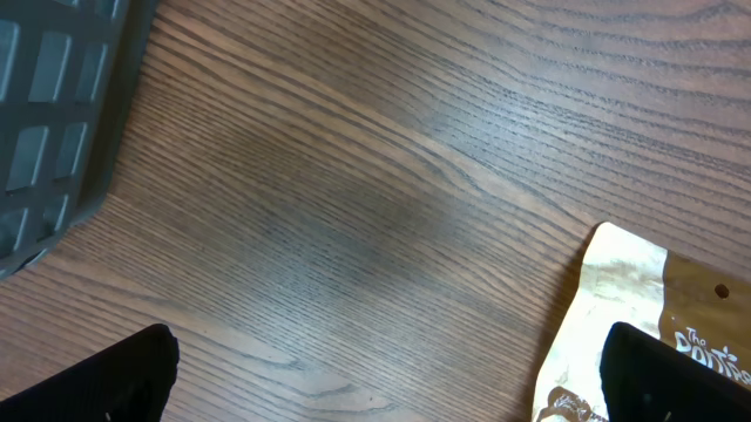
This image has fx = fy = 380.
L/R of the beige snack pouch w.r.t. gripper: Right
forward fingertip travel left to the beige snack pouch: 110 mm
